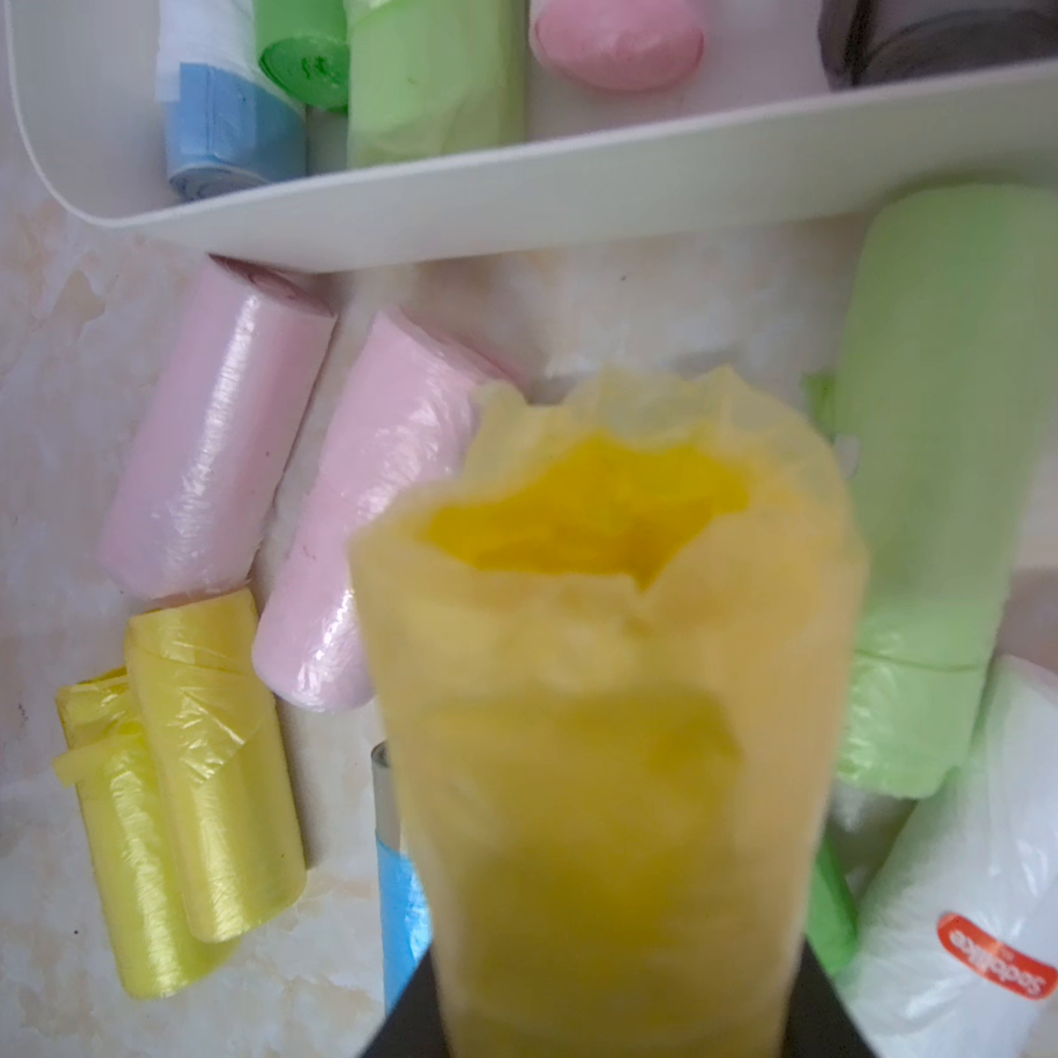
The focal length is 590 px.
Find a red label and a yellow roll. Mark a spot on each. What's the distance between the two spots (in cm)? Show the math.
Red label: pixel (983, 953), depth ~ 14.7 cm
Yellow roll: pixel (207, 703), depth ~ 23.6 cm
Difference in the image plane ~ 25.4 cm
Depth difference = 23.6 - 14.7 = 8.9 cm
Total distance = sqrt(difference in the image plane**2 + depth difference**2) = sqrt(25.4**2 + 8.9**2) = 26.9 cm
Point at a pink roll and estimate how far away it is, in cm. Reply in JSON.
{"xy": [213, 443], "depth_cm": 21.9}
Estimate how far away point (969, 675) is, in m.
0.14
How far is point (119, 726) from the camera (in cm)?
24.6
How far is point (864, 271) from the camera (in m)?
0.15
